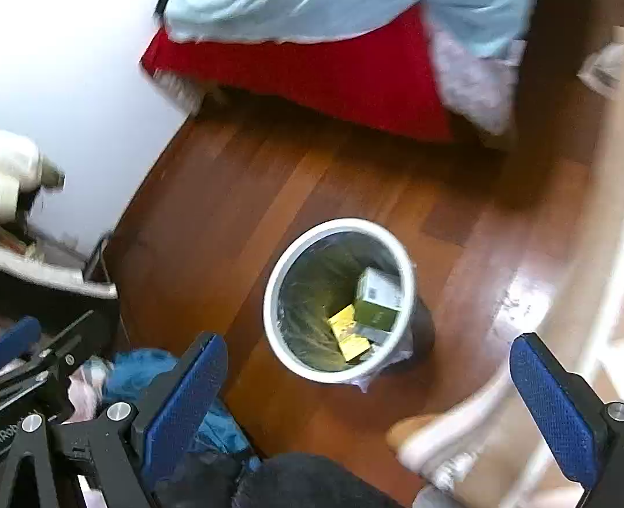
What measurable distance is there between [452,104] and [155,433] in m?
0.690

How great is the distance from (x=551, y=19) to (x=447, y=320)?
106.5cm

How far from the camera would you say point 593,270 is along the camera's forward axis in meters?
0.201

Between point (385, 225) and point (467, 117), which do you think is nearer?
point (467, 117)

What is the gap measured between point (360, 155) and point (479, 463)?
2.913ft

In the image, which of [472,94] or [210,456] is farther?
[210,456]

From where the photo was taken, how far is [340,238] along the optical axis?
574 mm

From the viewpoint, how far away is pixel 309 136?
1.130 metres

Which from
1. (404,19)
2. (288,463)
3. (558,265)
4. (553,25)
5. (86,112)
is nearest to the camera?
(288,463)

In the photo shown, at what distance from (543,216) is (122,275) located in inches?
62.35

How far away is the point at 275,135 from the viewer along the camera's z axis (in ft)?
4.068

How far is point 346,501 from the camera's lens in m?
0.249

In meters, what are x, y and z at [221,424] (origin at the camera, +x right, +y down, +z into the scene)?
(-0.211, 0.376, 0.714)

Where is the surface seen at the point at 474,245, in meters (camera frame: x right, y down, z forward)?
(0.337, -0.017, 0.694)

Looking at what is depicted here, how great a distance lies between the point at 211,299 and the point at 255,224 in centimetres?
26.5

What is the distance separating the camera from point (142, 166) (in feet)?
5.170

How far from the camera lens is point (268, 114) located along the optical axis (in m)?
1.326

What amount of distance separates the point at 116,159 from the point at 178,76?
0.479 meters

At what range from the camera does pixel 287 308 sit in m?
0.593

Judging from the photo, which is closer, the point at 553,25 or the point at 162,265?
the point at 553,25

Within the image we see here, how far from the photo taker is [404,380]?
2.173 feet

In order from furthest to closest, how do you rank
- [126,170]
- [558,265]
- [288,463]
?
[126,170], [558,265], [288,463]

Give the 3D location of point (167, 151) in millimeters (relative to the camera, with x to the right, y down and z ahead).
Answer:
(-734, -491, 1626)
